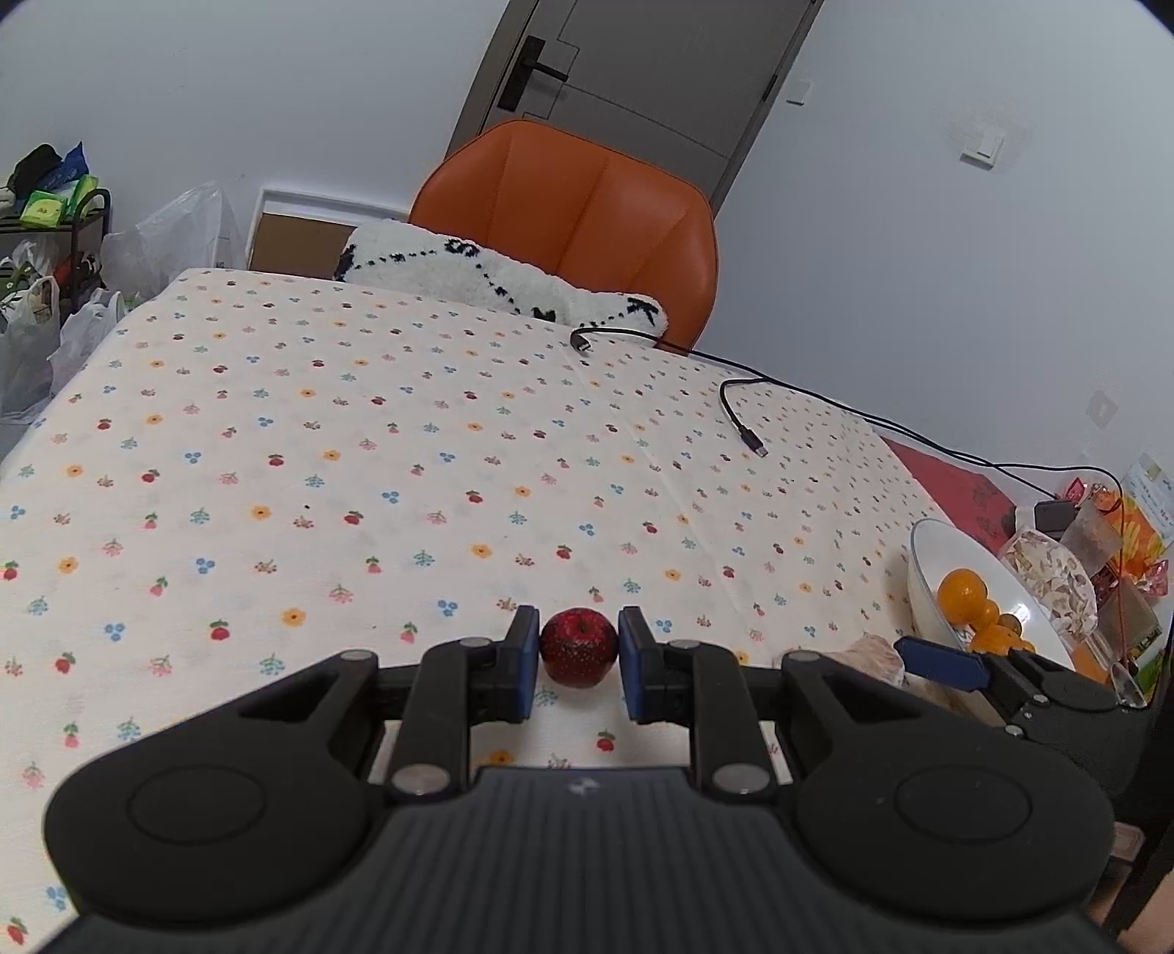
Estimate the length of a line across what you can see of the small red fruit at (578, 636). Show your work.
Actual span ≈ 2.2 cm
Edges: (578, 607), (578, 687)
Span in pixels = 687 - 607 = 80 px
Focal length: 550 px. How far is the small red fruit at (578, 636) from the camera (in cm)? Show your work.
Distance = focal length × actual span / span in pixels = 550 × 2.2 / 80 = 15.1 cm
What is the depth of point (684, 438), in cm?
36.7
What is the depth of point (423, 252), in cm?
67.1
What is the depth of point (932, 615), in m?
0.26
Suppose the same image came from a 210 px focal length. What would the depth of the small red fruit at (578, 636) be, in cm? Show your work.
Distance = focal length × actual span / span in pixels = 210 × 2.2 / 80 = 5.8 cm
